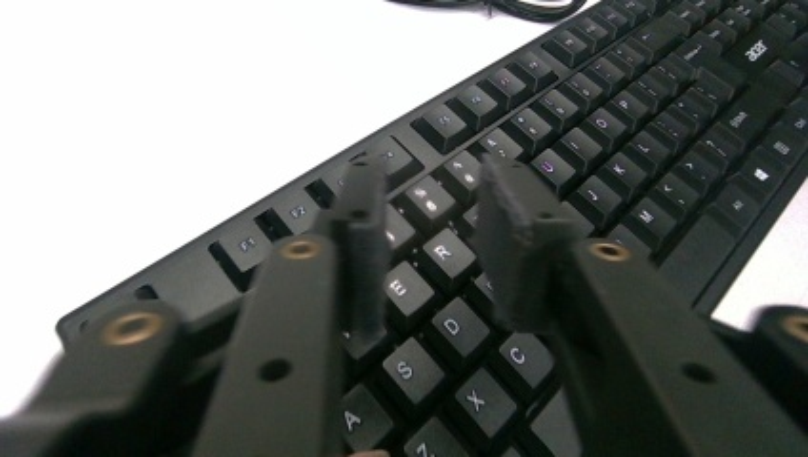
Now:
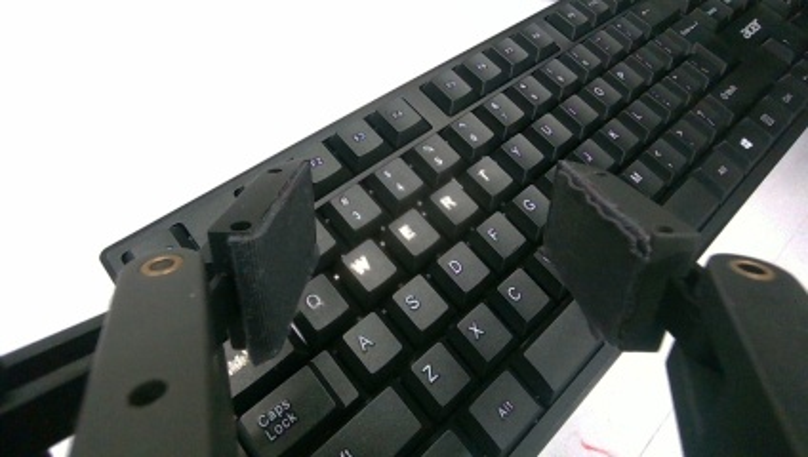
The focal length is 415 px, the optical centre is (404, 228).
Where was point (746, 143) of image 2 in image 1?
[760, 174]
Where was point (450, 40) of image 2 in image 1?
[443, 70]
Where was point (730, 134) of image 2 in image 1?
[743, 164]
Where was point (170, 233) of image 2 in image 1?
[135, 297]
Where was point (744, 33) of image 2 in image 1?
[749, 55]
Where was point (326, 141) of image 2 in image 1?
[310, 187]
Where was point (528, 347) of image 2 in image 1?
[534, 418]
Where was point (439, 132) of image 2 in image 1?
[431, 173]
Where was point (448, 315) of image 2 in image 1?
[445, 383]
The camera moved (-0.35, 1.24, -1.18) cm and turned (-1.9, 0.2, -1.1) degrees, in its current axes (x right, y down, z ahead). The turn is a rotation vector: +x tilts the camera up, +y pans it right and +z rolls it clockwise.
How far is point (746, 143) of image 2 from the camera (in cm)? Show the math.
Same point in image 1: (760, 174)
Lens distortion: small
Corrected for the turn = (760, 174) rotated by (1.9, -0.2, 1.1) degrees = (760, 167)
Parallax in y = 167 - 143 = 24 px
Pixels from centre = 167 - 228 = -61 px
Depth = (focal length * move down - pixels from centre * move ahead) / parallax = (415 * 1.24 - (-61) * (-1.18)) / 24 = (514.6 - 71.98) / 24 = 442.62 / 24 = 18.4 cm
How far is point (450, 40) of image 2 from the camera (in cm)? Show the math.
Same point in image 1: (443, 70)
Lens distortion: small
Corrected for the turn = (443, 70) rotated by (1.9, -0.2, 1.1) degrees = (445, 55)
Parallax in y = 55 - 40 = 15 px
Pixels from centre = 55 - 228 = -173 px
Depth = (focal length * move down - pixels from centre * move ahead) / parallax = (415 * 1.24 - (-173) * (-1.18)) / 15 = (514.6 - 204.14) / 15 = 310.46 / 15 = 20.7 cm
